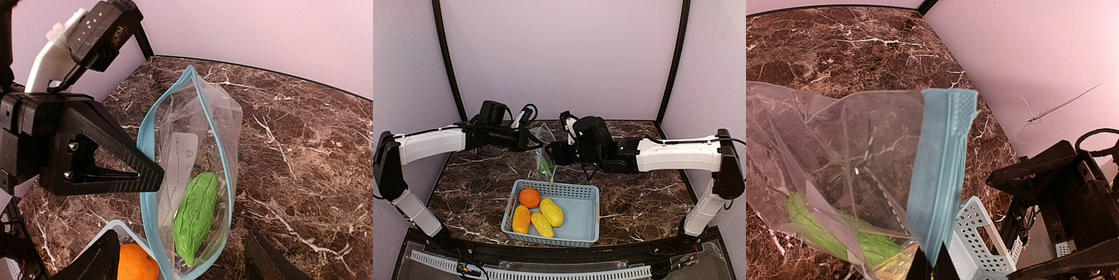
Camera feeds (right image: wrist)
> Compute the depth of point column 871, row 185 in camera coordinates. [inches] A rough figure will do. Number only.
11
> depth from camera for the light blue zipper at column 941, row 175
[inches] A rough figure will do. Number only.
3
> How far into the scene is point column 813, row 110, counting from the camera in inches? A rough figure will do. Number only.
10
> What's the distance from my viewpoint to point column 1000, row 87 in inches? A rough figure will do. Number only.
27
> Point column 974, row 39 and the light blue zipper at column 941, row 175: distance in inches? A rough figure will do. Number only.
28
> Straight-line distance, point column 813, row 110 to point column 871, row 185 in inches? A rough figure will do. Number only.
6
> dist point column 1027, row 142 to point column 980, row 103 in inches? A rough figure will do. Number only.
10
